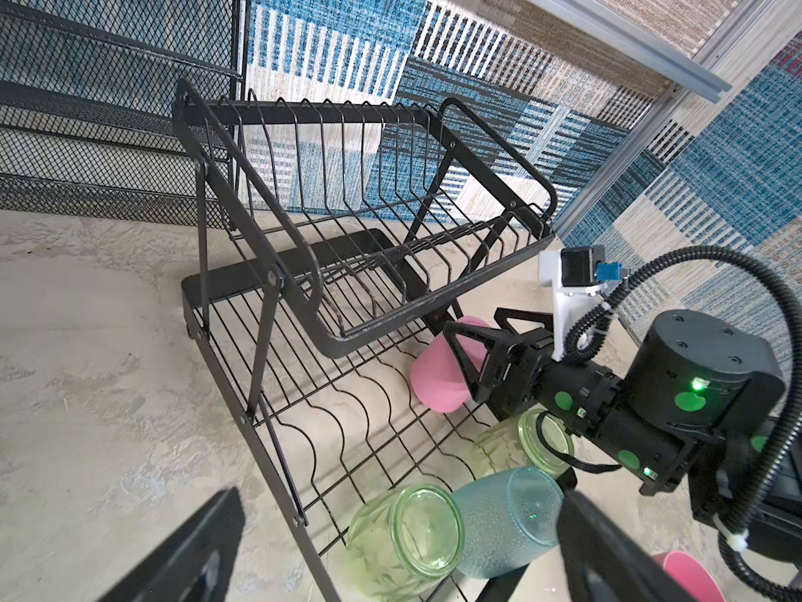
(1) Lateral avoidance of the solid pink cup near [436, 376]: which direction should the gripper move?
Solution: left
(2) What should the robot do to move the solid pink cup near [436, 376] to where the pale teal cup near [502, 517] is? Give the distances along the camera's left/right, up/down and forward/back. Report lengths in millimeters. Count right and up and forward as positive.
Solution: +42, -86, -122
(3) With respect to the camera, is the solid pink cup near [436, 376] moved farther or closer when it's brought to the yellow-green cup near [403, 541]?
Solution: closer
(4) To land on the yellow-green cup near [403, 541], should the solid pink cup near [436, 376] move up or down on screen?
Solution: down
